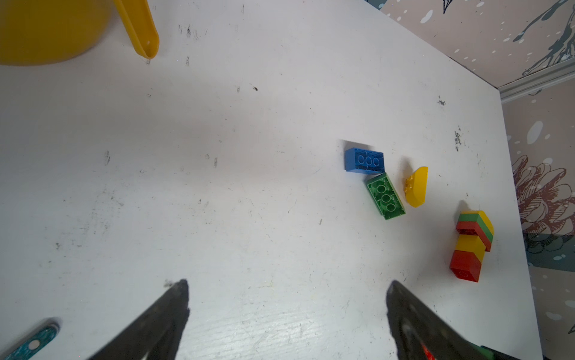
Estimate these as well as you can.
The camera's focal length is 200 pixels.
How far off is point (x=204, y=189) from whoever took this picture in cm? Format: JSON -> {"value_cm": 22.5}
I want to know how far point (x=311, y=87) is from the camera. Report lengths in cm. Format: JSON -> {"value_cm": 31.3}
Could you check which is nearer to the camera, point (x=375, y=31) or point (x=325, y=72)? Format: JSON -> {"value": "point (x=325, y=72)"}
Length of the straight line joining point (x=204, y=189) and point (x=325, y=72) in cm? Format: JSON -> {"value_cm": 25.5}
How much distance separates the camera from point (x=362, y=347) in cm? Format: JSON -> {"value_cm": 28.2}
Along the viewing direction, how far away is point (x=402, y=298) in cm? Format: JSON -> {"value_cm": 8.4}
